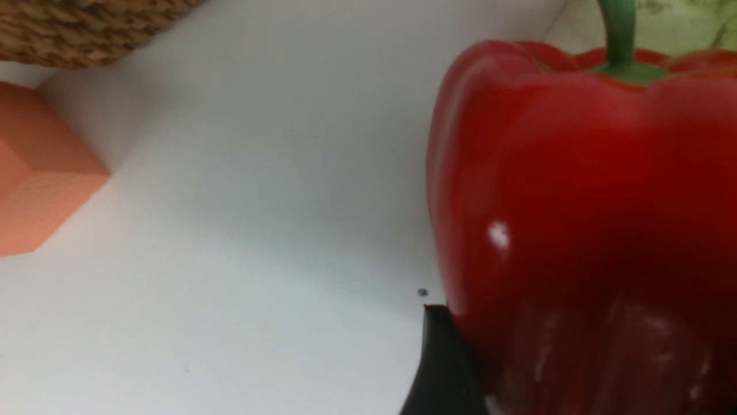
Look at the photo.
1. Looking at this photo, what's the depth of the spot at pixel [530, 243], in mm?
81 millimetres
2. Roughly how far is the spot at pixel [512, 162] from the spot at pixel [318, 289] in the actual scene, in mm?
86 millimetres
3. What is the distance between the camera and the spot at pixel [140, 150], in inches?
5.9 inches
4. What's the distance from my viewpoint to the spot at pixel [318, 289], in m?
0.153 metres
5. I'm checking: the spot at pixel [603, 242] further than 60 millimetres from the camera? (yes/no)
yes
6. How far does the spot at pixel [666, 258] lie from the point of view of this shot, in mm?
75 millimetres
